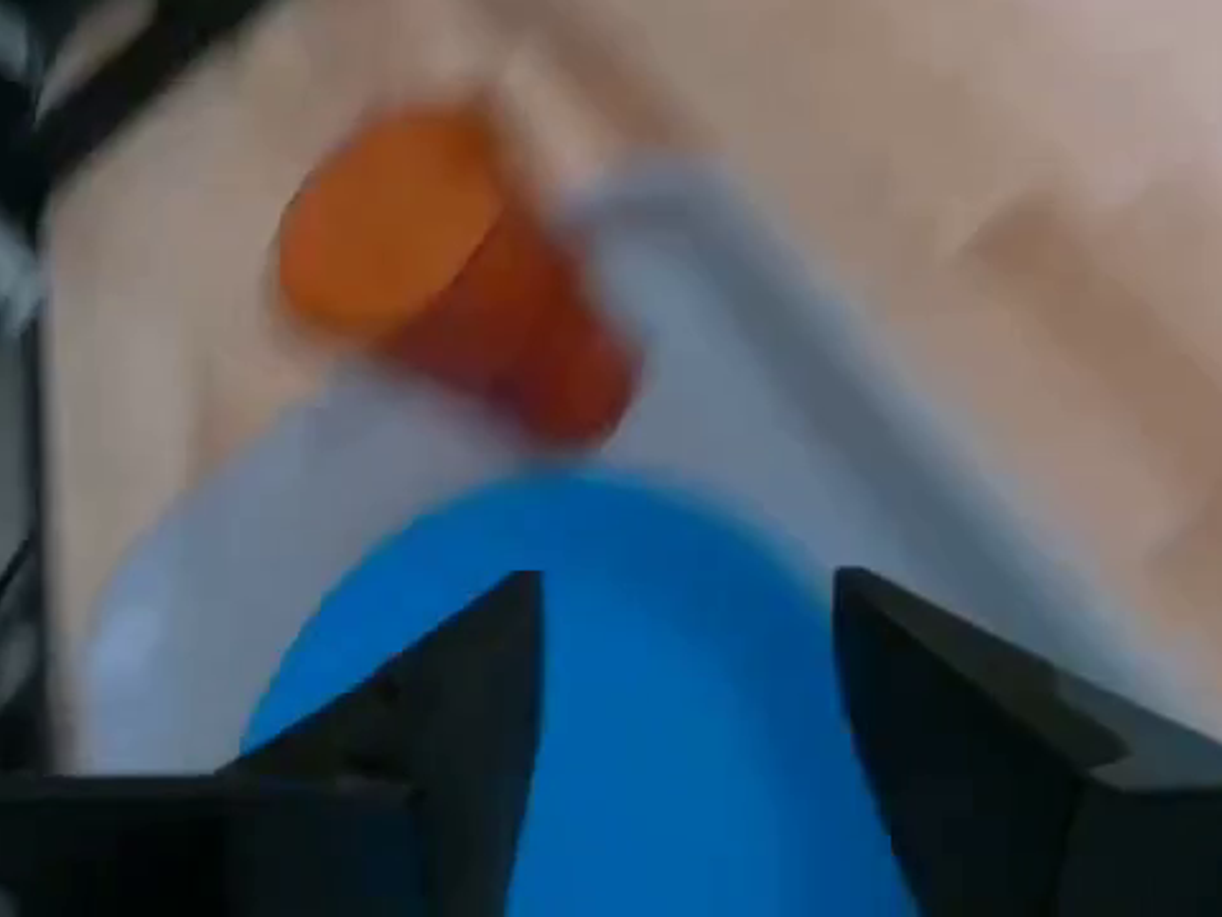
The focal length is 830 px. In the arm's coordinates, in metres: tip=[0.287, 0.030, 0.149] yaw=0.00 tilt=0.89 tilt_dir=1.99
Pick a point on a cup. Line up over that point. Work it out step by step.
Cup: pixel (469, 268)
Where the gripper would land: (905, 733)
Error right in the image ≈ -0.078 m
Error up in the image ≈ 0.109 m
Image right, in the arm's axes = (cos(yaw), sin(yaw)) = (cos(0.00), sin(0.00)) = (1.000, 0.000)
Image up, in the arm's axes = (-sin(yaw), cos(yaw)) = (0.000, 1.000)
Move = error right × image right + error up × image up = -0.078 × (1.000, 0.000) + 0.109 × (0.000, 1.000) = (-0.078, 0.109) m
New position = tip + move = (0.287, 0.030) + (-0.078, 0.109) = (0.209, 0.139) m
Length of the move = √((-0.078)² + 0.109²) = 0.134 m
Lined up already (within 0.02 m)? 0.134 ≥ 0.02, so no
